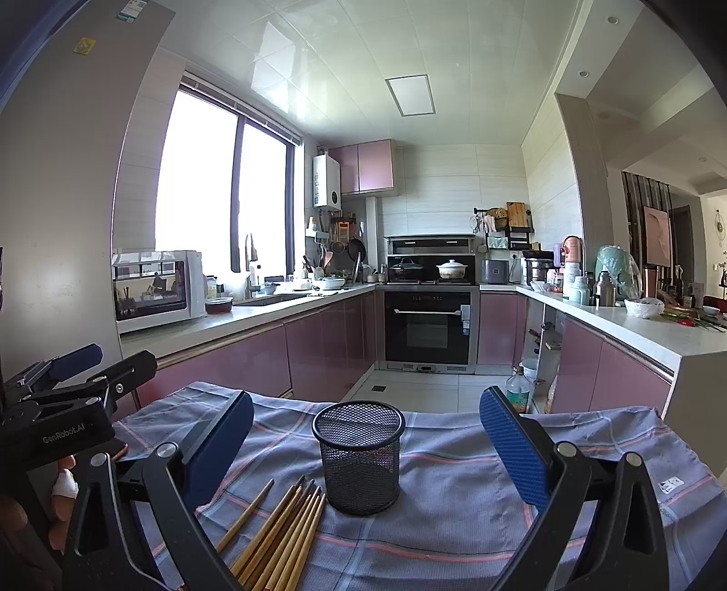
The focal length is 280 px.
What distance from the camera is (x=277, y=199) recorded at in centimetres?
224.4

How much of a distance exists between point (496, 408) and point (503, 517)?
0.711 feet

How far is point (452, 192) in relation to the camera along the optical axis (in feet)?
8.668

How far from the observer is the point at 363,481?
0.230 meters

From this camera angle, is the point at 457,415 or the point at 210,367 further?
the point at 210,367

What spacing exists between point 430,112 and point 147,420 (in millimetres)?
2633

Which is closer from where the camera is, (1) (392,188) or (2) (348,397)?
(2) (348,397)

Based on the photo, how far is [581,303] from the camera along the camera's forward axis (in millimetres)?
1125

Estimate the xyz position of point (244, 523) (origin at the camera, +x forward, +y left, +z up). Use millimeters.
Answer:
(208, 124, -215)

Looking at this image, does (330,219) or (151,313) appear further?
(330,219)

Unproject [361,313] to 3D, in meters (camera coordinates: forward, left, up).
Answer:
(2.218, 0.030, 0.014)

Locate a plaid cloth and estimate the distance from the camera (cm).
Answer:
(455, 491), 25.5 cm

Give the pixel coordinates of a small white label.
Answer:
[671,485]

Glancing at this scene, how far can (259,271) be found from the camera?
172.5 centimetres

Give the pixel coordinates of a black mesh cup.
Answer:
(359, 459)

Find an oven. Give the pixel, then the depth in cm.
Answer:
(427, 328), 241.9 cm

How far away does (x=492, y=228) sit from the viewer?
251.6 centimetres

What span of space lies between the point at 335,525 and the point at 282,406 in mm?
272

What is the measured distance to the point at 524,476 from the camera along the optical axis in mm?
70

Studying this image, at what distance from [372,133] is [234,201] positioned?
5.127 feet

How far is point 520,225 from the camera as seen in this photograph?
242.8cm
